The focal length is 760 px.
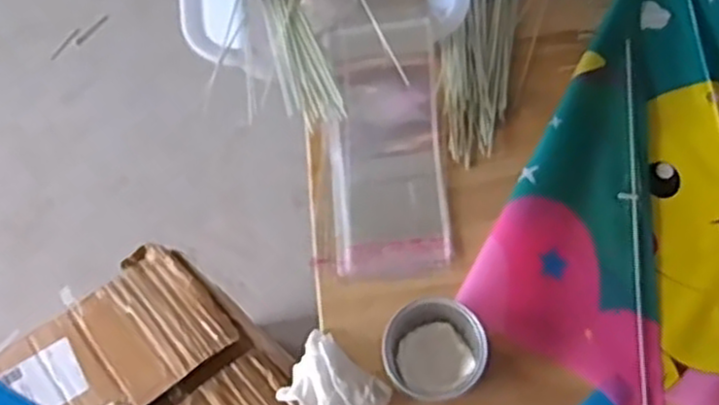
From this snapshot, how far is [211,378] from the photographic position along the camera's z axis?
0.828 meters

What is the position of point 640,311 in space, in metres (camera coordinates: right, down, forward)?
(0.248, 0.096, 0.637)

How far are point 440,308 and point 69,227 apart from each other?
34.72 inches

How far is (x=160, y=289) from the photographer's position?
2.924 ft

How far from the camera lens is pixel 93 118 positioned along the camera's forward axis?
142.7cm

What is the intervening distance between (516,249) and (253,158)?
76.9cm

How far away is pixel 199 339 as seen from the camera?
844 mm

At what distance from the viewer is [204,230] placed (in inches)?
51.06

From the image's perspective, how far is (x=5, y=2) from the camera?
1573 mm

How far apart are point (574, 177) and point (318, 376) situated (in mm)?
294

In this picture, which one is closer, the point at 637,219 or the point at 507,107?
the point at 637,219

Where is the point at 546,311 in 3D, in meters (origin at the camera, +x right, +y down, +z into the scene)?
(0.161, 0.094, 0.630)

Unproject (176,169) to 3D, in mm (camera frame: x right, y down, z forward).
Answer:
(-301, -49, 1346)

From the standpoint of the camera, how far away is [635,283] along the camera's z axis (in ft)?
2.123

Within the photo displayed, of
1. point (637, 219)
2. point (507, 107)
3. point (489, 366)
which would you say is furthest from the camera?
point (507, 107)

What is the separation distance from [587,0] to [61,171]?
3.127 ft

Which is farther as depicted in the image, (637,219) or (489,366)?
(637,219)

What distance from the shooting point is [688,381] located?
607 mm

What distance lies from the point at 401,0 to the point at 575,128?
0.247 metres

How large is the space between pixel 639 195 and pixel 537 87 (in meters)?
0.146

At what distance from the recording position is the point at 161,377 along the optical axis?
0.826 meters

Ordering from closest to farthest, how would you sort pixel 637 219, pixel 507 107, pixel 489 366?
pixel 489 366 < pixel 637 219 < pixel 507 107
